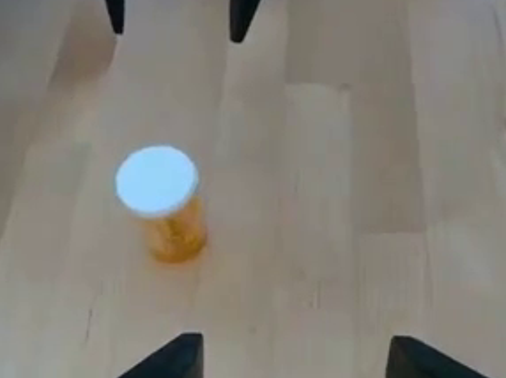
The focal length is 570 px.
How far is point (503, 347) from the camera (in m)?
0.325
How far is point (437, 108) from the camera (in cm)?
40.9
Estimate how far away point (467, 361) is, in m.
0.323
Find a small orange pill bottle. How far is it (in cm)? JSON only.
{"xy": [156, 179], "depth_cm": 32.0}
